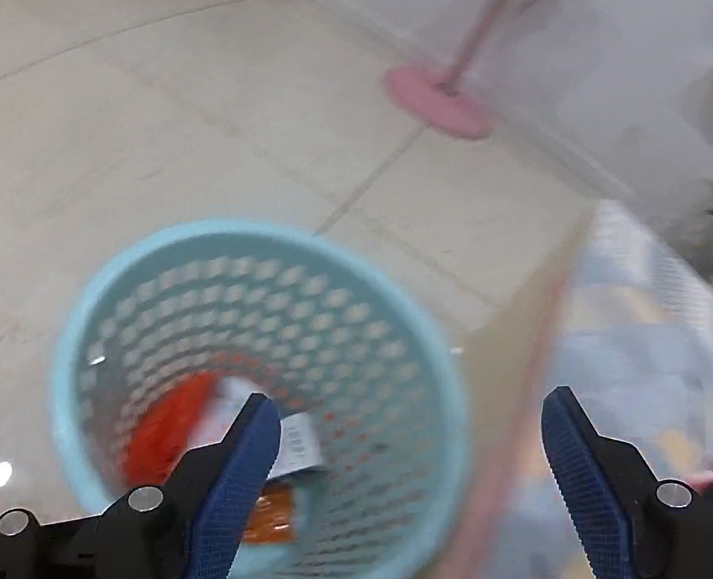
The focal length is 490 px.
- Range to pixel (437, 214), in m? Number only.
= 1.070
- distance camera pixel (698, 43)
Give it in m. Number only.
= 1.134
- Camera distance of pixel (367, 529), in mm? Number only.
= 337
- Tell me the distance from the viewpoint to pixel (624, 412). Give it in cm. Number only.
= 29.6
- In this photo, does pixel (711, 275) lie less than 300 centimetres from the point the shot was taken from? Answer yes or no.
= Yes
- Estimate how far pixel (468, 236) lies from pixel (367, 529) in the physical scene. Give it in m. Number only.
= 0.822
